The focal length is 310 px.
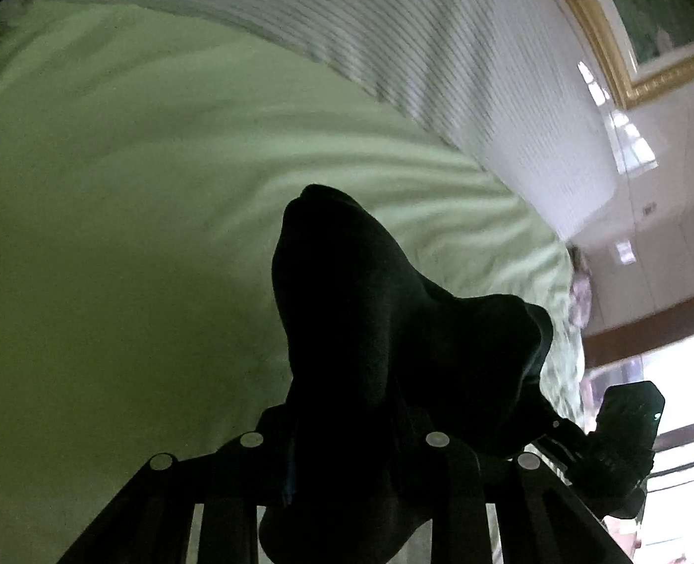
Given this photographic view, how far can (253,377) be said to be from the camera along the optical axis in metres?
0.19

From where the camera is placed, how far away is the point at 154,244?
0.544 feet

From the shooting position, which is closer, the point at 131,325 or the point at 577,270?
the point at 131,325

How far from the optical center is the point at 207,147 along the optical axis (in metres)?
0.20

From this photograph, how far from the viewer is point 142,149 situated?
16.5 cm

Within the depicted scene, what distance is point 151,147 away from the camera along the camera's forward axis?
0.557 ft

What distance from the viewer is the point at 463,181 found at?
435 mm

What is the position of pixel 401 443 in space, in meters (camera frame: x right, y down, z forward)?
(0.015, 0.044, 0.075)

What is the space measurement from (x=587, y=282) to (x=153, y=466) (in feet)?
5.09

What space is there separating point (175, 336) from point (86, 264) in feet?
0.24

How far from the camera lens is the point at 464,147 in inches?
17.40

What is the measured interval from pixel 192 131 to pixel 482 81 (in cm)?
36.2

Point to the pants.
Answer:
[375,347]

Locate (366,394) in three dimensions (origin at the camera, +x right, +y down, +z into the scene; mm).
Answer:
(6, 36, 95)

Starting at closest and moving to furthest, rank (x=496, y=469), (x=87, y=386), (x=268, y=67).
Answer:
(x=496, y=469), (x=87, y=386), (x=268, y=67)

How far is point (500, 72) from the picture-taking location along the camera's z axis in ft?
1.01

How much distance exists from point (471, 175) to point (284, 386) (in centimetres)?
43.3

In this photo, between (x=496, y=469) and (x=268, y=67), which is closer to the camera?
(x=496, y=469)

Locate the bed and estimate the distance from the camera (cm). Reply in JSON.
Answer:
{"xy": [103, 218], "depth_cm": 14.4}
